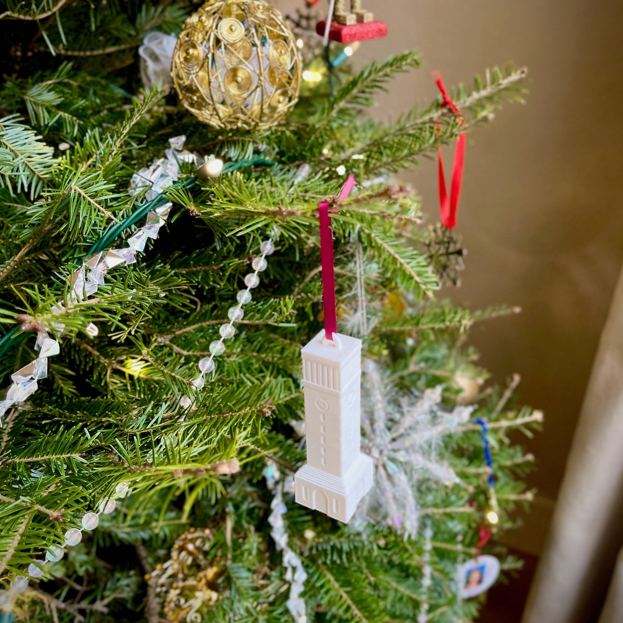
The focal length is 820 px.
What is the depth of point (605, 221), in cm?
70.7
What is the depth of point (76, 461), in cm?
36.8
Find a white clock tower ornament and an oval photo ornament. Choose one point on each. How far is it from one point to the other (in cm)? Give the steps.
White clock tower ornament: pixel (332, 405), depth ≈ 38.4 cm
Oval photo ornament: pixel (477, 575), depth ≈ 72.7 cm
Offset in the image plane ≈ 23.4 cm
Depth offset = 72.7 - 38.4 = 34.3 cm
Straight-line distance = √(offset in the image plane² + depth offset²) = √(23.4² + 34.3²) = 41.5 cm
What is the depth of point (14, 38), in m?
0.517
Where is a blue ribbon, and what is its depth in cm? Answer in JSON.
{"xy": [486, 449], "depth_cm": 64.7}
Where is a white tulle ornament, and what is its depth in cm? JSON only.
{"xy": [156, 59], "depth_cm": 51.6}
